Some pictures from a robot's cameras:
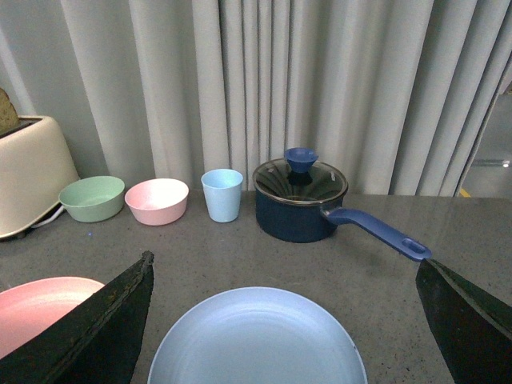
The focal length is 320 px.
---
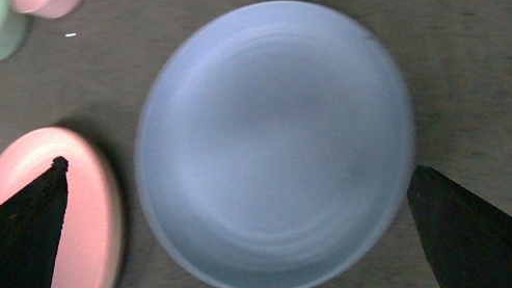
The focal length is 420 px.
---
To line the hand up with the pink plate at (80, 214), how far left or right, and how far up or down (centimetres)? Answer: 12.7 cm left and 24.5 cm down.
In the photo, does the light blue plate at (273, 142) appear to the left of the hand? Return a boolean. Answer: False
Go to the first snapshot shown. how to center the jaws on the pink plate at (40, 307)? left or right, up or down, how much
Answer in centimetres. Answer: 29.0 cm left and 26.2 cm down, then it's aligned.
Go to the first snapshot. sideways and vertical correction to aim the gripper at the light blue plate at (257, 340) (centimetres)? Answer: Jog 0.7 cm left and 27.3 cm down.
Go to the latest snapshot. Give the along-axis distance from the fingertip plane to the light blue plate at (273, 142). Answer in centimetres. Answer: 18.4 cm more.
